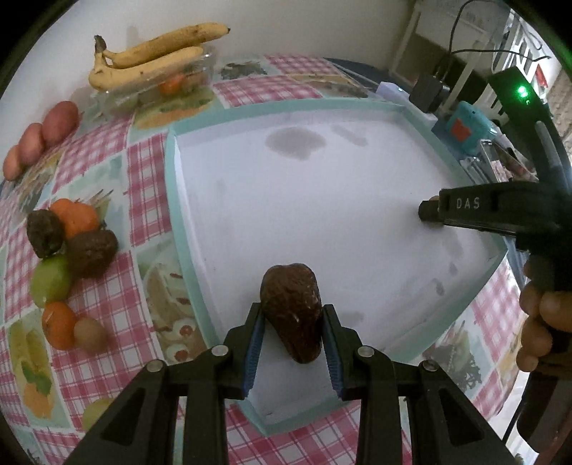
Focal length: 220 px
open gripper how much for the wrinkled dark fruit at (x=290, y=302)? In inches, please.
Answer:
Roughly 1.1 in
The tray at (x=322, y=184) to the wrinkled dark fruit at (x=290, y=302), how far? In inches, please.
Answer:
Roughly 4.3 in
